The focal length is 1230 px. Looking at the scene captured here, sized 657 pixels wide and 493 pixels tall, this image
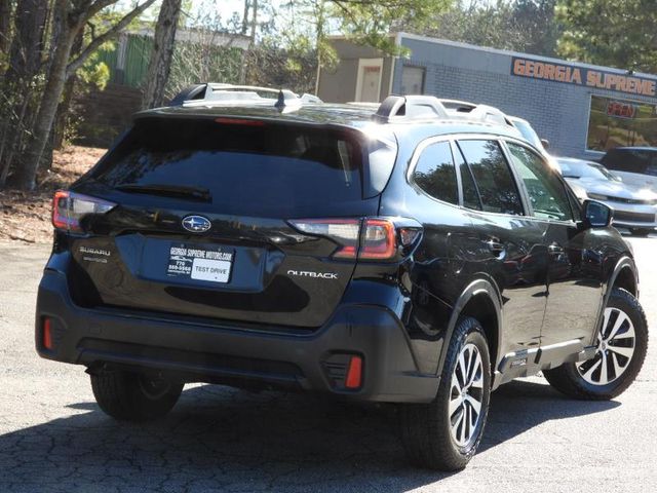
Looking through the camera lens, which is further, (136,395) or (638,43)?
(638,43)

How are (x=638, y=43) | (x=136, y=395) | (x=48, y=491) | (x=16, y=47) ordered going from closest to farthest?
1. (x=48, y=491)
2. (x=136, y=395)
3. (x=16, y=47)
4. (x=638, y=43)

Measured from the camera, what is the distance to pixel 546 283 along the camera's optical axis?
6594 mm

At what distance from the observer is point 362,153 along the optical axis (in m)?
5.25

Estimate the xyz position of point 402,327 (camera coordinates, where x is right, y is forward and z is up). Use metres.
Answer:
(0.31, 5.09, -0.33)

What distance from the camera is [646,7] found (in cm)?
4138

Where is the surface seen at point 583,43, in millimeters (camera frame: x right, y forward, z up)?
(9349, 44906, 7431)

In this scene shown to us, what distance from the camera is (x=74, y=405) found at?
21.6 ft

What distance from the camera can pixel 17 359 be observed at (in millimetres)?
7699

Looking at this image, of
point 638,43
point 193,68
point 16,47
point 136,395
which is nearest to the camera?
point 136,395

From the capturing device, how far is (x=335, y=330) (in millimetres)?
4992

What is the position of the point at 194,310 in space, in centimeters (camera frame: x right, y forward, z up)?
(-57, 519, -27)

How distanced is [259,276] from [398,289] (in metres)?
0.58

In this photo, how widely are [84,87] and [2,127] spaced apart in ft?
34.8

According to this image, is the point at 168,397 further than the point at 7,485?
Yes

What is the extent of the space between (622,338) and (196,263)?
3631 mm

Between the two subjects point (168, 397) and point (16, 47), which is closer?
point (168, 397)

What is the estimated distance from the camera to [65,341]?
539cm

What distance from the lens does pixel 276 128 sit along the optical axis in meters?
5.36

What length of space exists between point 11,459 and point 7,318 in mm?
4013

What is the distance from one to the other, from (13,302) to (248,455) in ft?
15.9

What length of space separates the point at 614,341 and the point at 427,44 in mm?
26109

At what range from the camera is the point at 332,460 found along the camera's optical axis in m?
5.78
